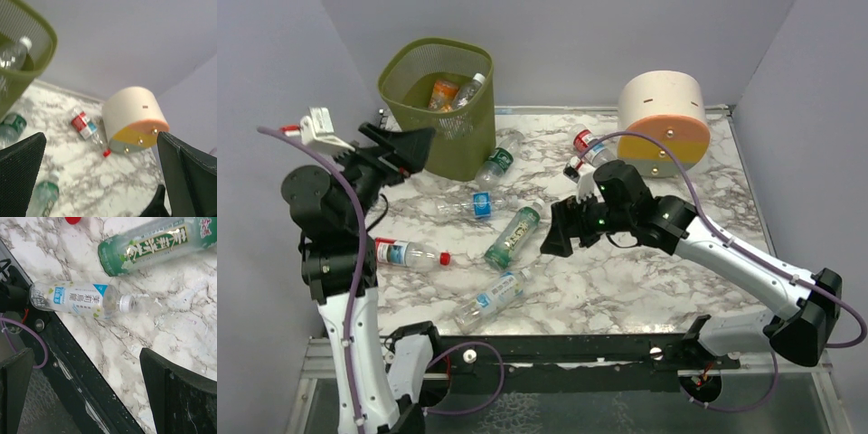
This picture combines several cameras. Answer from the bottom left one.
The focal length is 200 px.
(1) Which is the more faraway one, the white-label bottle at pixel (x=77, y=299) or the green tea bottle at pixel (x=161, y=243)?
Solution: The white-label bottle
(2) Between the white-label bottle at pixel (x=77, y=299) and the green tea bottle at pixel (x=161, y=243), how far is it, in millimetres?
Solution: 156 millimetres
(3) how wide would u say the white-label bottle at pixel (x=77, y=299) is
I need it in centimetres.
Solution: 5.9 centimetres
